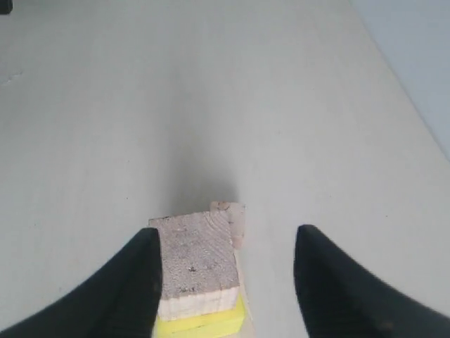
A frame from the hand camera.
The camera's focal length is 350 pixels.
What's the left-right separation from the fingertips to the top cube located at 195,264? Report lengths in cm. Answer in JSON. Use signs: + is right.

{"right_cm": -1.7}

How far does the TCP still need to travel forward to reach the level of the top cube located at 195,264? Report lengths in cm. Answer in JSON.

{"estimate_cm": 6.4}

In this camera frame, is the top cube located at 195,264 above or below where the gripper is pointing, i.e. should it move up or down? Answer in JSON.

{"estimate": "down"}

